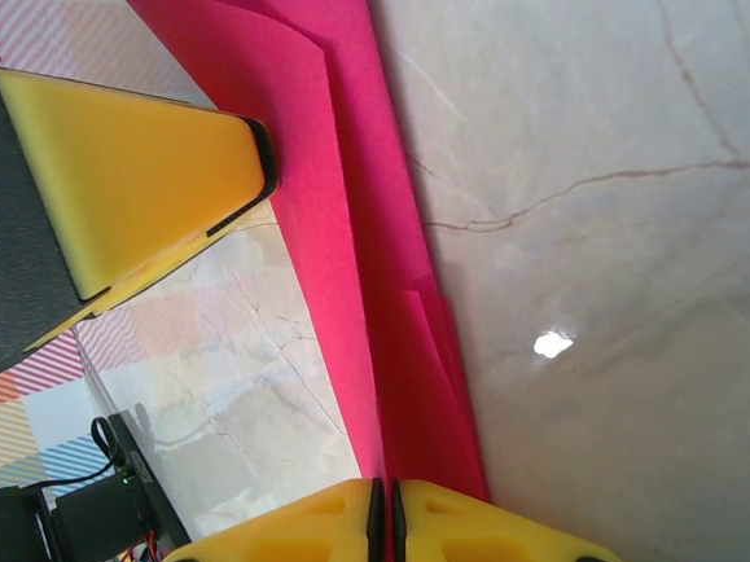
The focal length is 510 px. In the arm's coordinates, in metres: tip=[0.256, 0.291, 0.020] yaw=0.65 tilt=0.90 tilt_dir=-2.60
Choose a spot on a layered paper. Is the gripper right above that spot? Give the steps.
Layered paper: at (359, 258)
Going straight down, the gripper lands at: (431, 478)
Gap right in the image ≈ -0.013 m
Gap up in the image ≈ 0.042 m
Image right, in the arm's axes = (cos(yaw), sin(yaw)) = (cos(0.65), sin(0.65)) = (0.796, 0.605)
Image up, in the arm's axes = (-sin(yaw), cos(yaw)) = (-0.605, 0.796)
Move = gap right × image right + gap up × image up = -0.013 × (0.796, 0.605) + 0.042 × (-0.605, 0.796) = (-0.036, 0.026) m
New position = tip + move = (0.256, 0.291) + (-0.036, 0.026) = (0.220, 0.317) m
Distance to move = √((-0.036)² + 0.026²) = 0.044 m
Lined up (within 0.02 m)? 0.044 ≥ 0.02, so no
